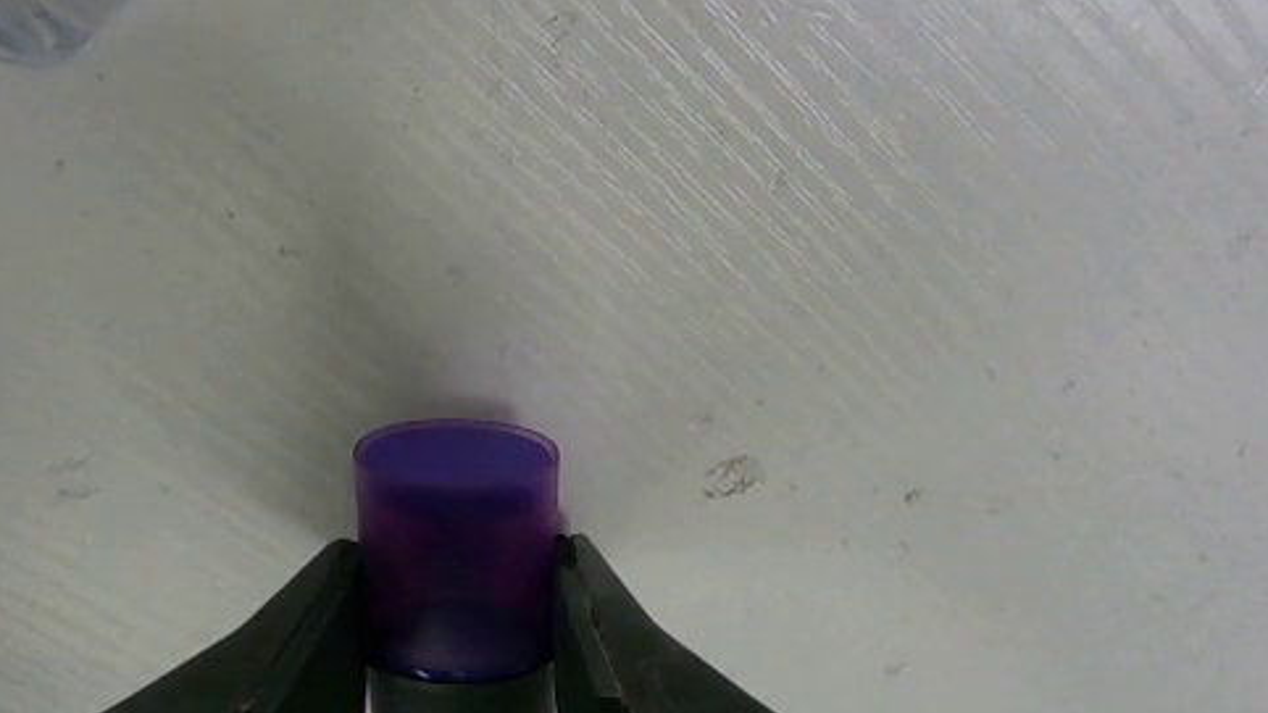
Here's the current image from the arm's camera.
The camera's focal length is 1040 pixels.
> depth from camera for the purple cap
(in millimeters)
Looks like 125mm.
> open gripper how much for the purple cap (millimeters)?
About 24mm across.
